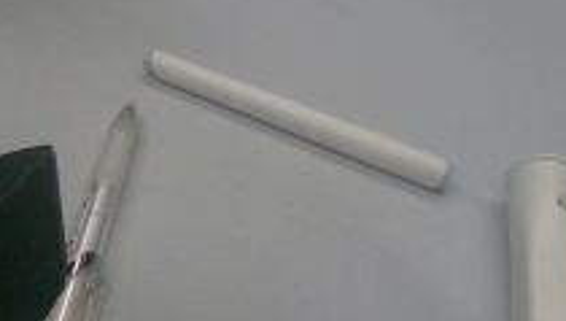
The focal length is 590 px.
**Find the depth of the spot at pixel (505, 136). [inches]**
10.2 inches, roughly.

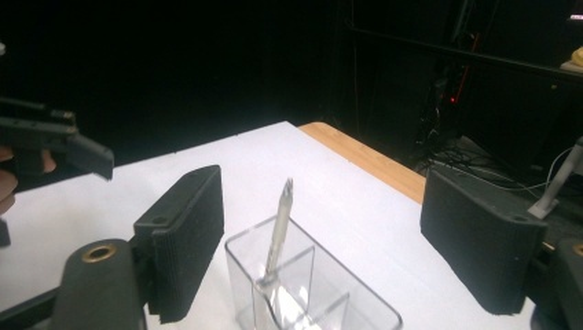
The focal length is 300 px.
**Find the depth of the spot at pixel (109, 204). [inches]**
16.4 inches, roughly.

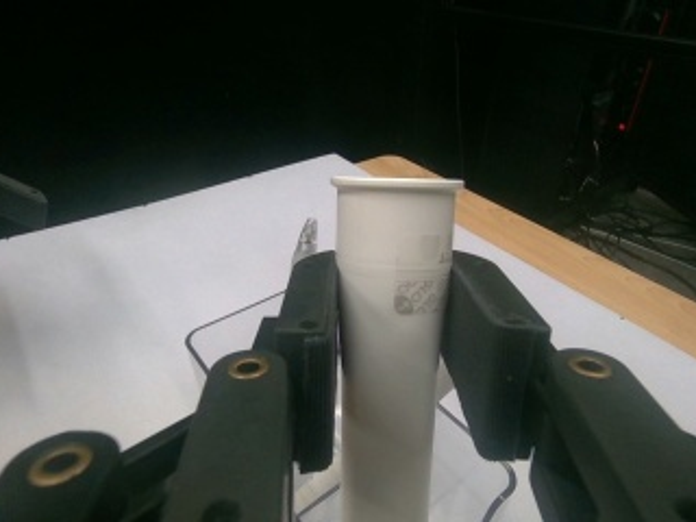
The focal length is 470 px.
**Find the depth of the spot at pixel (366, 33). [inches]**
45.1 inches, roughly.

